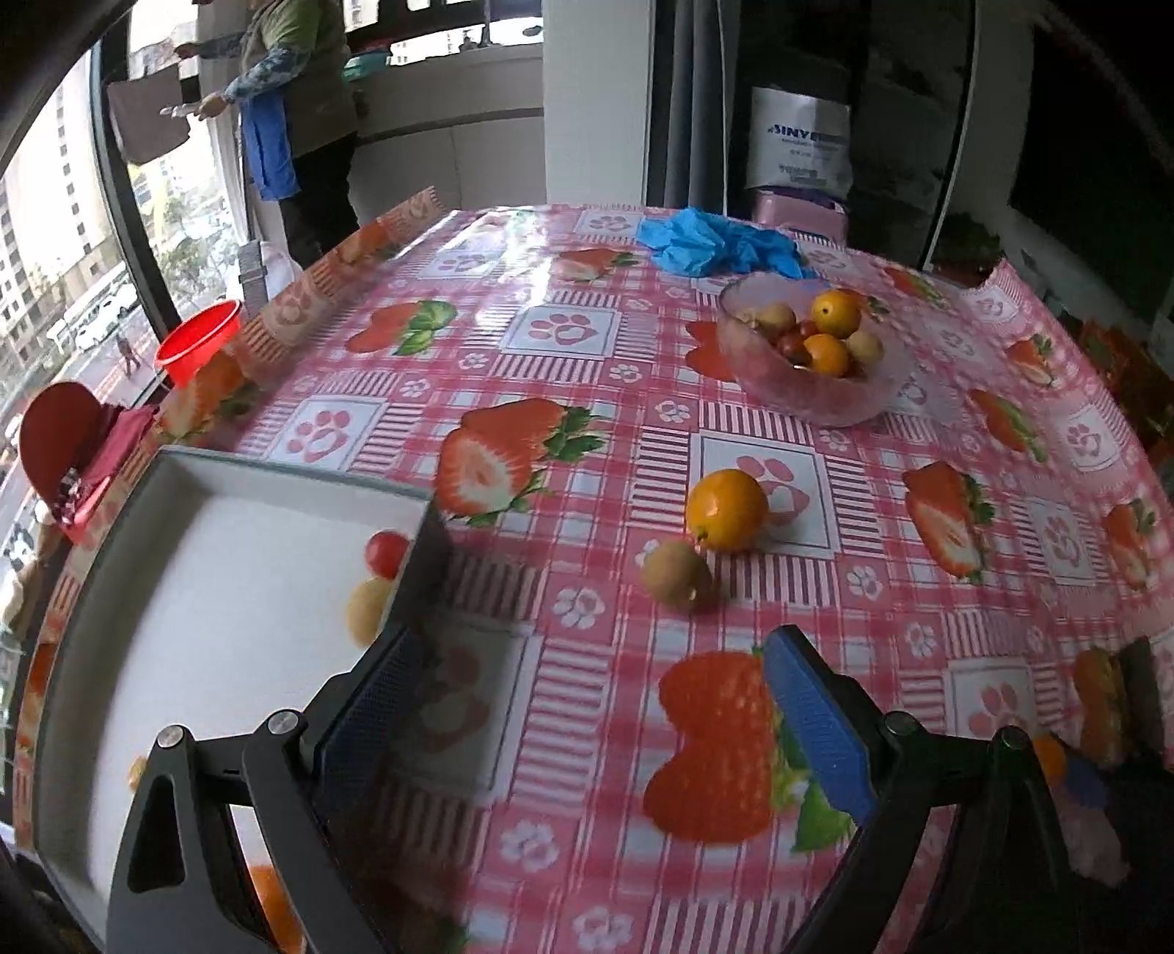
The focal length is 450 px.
Is the orange at pixel (727, 505) small enough across to fit a 60 mm opening? (yes/no)
=> yes
Work out how far the red tomato is from the camera's viewpoint. (in millimetres)
=> 166
